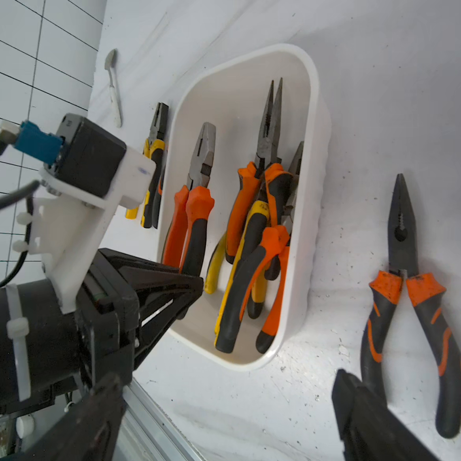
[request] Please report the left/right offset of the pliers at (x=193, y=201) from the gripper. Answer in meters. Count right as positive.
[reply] -0.031
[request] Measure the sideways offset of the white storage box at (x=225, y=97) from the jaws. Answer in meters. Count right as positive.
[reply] -0.006
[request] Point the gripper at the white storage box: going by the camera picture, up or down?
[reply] up
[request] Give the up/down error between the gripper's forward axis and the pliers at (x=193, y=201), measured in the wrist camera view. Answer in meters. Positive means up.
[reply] 0.014
